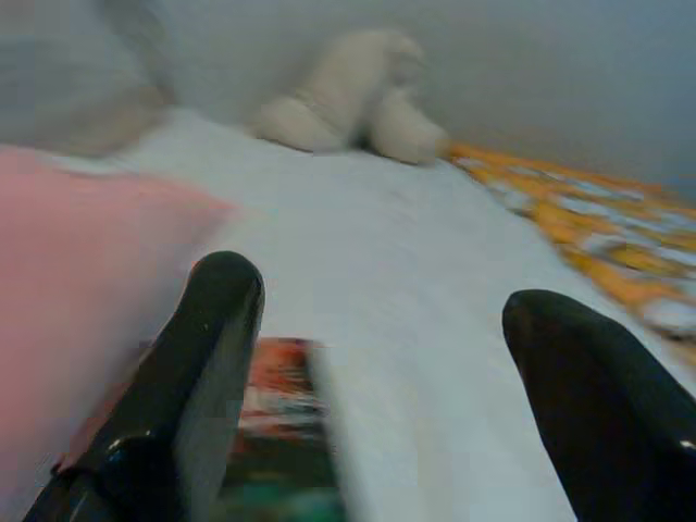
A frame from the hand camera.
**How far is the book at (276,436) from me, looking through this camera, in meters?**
0.290 m.

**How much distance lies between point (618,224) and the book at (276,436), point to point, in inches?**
35.3 in.

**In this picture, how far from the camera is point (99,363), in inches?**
8.9 in.

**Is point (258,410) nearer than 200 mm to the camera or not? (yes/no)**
No.

